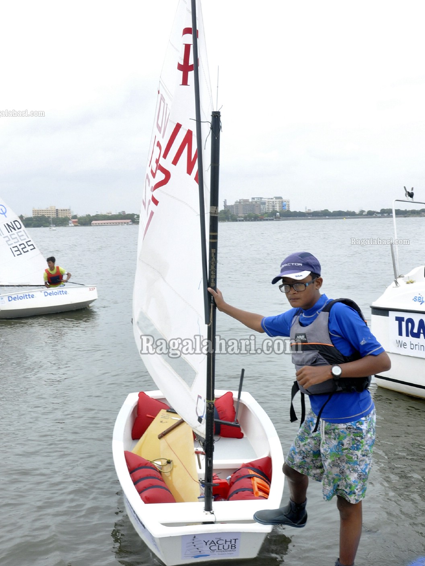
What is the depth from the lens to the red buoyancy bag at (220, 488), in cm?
442.6
